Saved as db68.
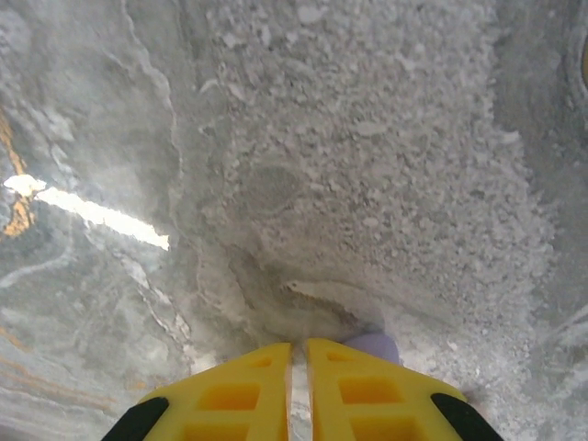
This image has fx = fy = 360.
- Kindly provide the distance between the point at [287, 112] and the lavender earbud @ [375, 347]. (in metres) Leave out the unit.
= 0.061
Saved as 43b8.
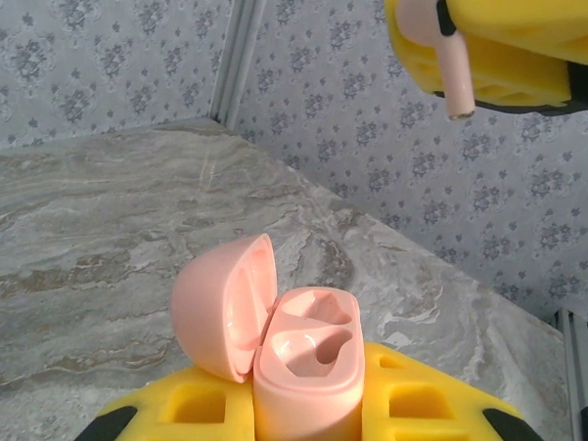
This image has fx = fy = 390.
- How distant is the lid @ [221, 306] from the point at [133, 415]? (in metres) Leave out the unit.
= 0.021
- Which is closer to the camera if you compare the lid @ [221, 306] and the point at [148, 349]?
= lid @ [221, 306]
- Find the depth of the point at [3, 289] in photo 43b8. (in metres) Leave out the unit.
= 0.326
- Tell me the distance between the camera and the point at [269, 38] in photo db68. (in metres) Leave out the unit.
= 0.061
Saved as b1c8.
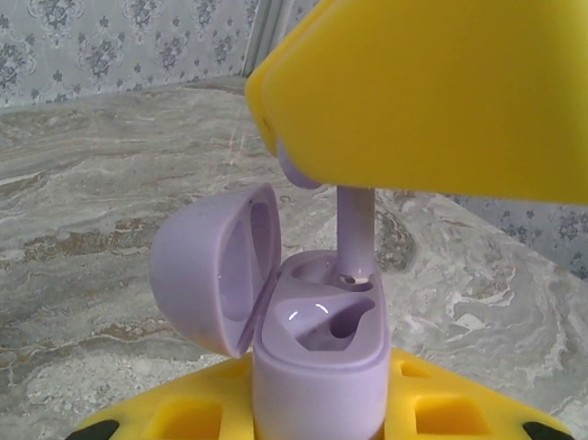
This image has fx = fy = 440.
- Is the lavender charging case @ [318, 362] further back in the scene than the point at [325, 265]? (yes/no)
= no
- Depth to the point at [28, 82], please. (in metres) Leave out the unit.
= 0.512
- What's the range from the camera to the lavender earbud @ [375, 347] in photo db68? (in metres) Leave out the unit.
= 0.091
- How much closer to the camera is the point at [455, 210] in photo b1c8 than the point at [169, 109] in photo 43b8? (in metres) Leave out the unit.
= 0.103
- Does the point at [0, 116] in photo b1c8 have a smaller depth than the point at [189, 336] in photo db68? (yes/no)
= no
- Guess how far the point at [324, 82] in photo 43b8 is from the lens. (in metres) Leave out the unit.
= 0.703
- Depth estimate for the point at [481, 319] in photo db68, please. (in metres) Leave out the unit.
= 0.096
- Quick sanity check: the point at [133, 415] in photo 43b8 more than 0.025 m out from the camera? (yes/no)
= yes
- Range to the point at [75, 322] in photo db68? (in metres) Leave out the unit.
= 0.084
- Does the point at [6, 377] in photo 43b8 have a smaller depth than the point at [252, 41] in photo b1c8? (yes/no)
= yes
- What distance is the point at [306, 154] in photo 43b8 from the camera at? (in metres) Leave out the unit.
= 0.770
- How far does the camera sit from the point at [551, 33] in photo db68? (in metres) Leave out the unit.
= 0.065
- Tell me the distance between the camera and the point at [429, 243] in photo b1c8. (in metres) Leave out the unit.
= 0.525
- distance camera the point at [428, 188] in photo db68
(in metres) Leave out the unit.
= 0.076
